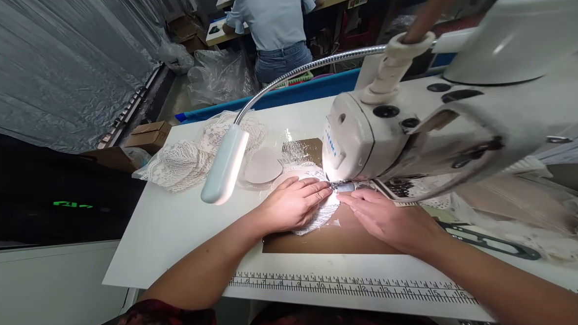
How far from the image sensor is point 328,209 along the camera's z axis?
27.3 centimetres

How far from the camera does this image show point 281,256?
235mm

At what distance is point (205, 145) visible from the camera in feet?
1.086

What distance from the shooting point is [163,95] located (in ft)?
6.289

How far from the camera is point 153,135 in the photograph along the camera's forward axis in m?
1.302

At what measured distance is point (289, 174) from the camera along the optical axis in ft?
1.028

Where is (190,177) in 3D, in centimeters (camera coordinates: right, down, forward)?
(-23.0, 4.4, 31.8)

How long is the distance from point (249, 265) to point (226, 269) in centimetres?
4.6

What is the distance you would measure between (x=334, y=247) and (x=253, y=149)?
0.936 ft

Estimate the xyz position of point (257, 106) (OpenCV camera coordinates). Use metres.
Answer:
(-0.095, -0.215, 0.445)

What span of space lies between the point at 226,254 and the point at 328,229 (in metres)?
0.165

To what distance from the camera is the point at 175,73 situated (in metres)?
2.162

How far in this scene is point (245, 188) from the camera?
30.4cm

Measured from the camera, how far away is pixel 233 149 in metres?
0.114

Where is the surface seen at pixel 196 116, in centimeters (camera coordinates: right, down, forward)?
(-33.9, -22.4, 51.8)
